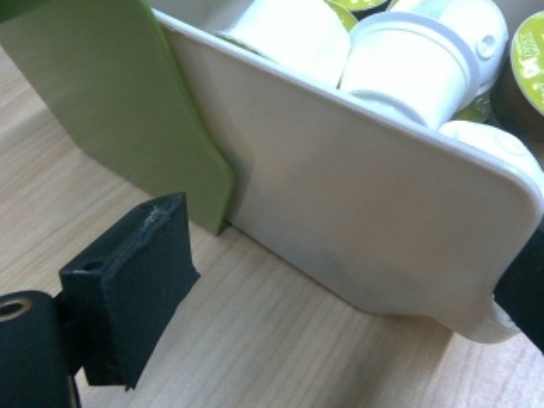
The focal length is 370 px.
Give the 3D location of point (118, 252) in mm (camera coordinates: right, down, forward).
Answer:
(-30, 9, 75)

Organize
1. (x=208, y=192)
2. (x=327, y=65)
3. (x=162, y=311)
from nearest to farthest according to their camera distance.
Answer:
(x=162, y=311) < (x=327, y=65) < (x=208, y=192)

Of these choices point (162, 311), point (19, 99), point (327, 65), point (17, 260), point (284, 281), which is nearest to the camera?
point (162, 311)

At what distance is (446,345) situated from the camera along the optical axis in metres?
0.15

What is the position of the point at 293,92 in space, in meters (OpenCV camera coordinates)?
(0.004, -0.022, 0.074)

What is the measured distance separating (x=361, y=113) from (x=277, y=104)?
2.1 centimetres

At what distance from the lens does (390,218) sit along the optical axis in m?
0.09

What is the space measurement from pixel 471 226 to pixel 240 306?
0.12m

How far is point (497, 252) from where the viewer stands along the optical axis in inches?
2.82

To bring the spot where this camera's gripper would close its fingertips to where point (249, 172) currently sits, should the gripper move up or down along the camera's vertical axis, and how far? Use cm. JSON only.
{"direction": "up", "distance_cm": 1.7}

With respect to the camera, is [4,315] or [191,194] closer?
[4,315]

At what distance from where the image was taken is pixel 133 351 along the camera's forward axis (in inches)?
3.00

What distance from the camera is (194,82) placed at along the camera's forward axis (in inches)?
3.90

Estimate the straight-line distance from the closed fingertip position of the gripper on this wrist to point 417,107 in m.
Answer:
0.05

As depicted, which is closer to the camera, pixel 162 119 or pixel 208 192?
pixel 162 119

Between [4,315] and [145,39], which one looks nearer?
[4,315]

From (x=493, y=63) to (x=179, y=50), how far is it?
11.5 cm

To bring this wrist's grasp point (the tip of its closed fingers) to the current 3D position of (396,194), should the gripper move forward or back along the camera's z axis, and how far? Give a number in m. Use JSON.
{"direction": "back", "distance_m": 0.035}

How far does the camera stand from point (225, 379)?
153mm

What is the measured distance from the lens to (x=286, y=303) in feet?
0.56

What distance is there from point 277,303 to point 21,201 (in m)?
0.17

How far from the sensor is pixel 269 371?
15.3 centimetres

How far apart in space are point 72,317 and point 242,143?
0.06 meters

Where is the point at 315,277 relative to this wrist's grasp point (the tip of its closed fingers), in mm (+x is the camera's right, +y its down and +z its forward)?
(1, 26, 55)

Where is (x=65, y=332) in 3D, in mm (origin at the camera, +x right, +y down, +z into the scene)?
(-36, 23, 68)

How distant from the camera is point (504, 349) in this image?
145 mm

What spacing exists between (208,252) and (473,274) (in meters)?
0.14
